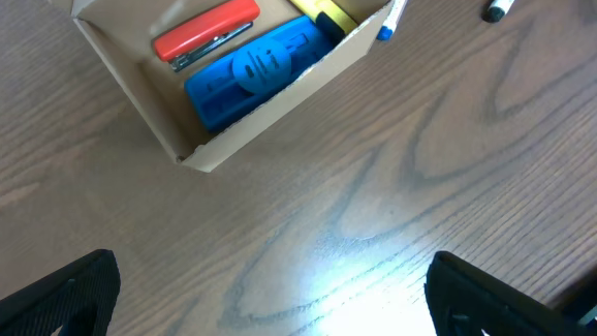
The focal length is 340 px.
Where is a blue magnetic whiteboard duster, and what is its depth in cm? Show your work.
Location: (238, 83)
Edges: (196, 110), (318, 31)
Span in pixels = sqrt((318 - 196)^2 + (110 - 31)^2) = 145 px
True span ≈ 13.3 cm
Depth = focal length * true span / span in pixels = 340 * 13.3 / 145 = 31.2 cm
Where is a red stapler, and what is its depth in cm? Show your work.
Location: (208, 31)
Edges: (160, 58), (256, 5)
Span in pixels = sqrt((256 - 160)^2 + (58 - 5)^2) = 110 px
True span ≈ 10.2 cm
Depth = focal length * true span / span in pixels = 340 * 10.2 / 110 = 31.5 cm
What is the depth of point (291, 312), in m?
0.301
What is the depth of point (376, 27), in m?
0.255
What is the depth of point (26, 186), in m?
0.331
